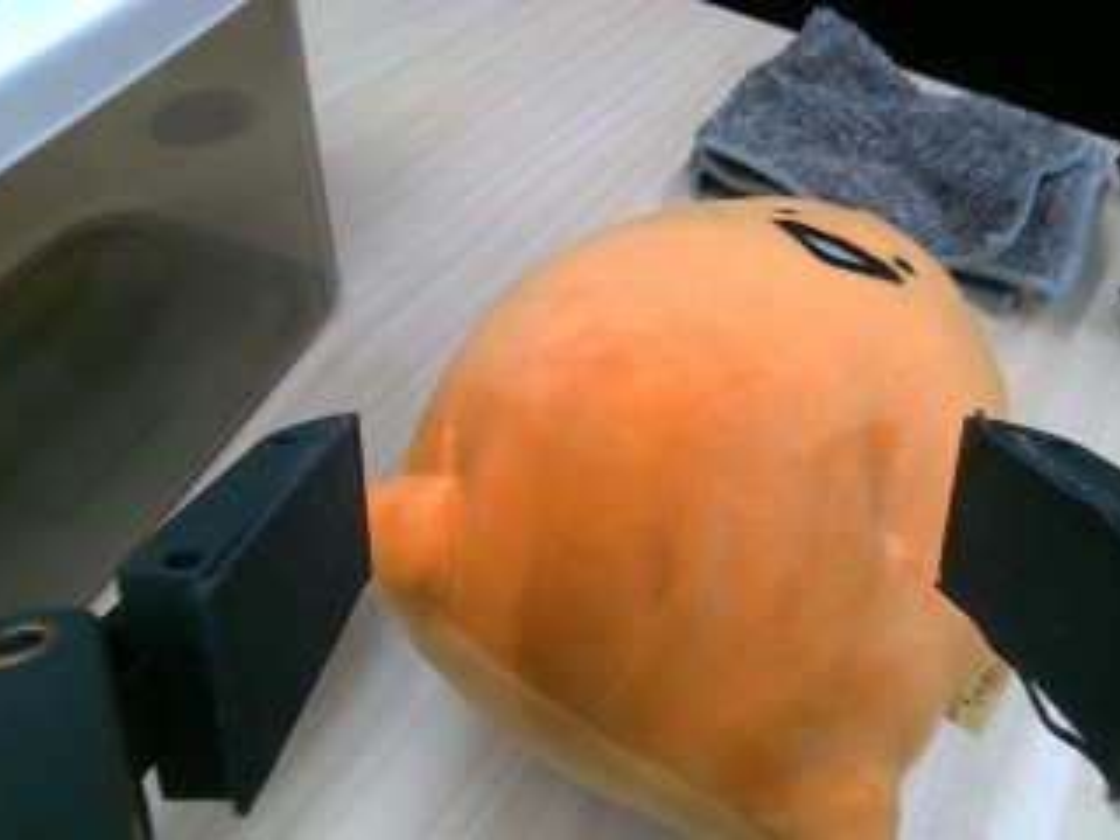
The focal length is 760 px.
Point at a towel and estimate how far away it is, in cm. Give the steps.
Pixel: (918, 155)
Endpoints: (734, 89), (1091, 232)
Size in pixels = √((1091 − 734)² + (232 − 89)²) = 385 px
True size ≈ 15.2 cm
Depth = focal length × true size ÷ size in pixels = 760 × 15.2 ÷ 385 = 30.0 cm
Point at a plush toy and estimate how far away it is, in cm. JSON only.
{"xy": [691, 509], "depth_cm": 11.9}
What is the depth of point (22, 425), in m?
0.163
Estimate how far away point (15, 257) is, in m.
0.146
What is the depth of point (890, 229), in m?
0.162
